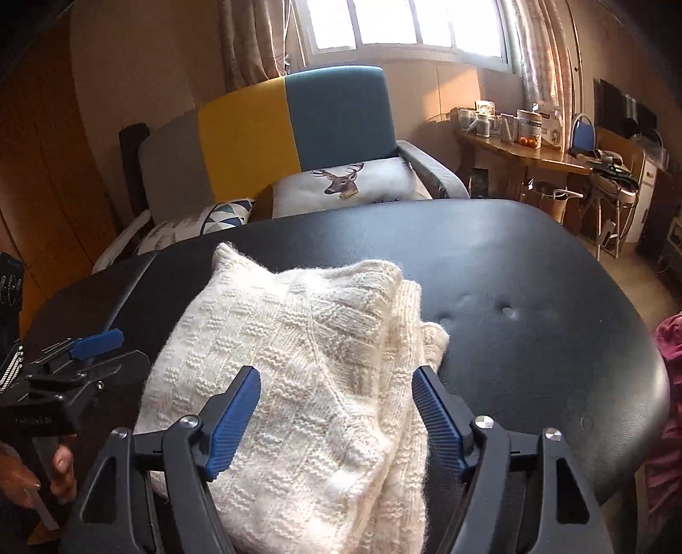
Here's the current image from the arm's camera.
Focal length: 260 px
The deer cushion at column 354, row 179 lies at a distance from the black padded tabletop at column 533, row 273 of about 0.62 m.
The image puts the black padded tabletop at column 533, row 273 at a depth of 0.29 m.
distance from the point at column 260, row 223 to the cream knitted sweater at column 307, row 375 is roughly 0.44 m
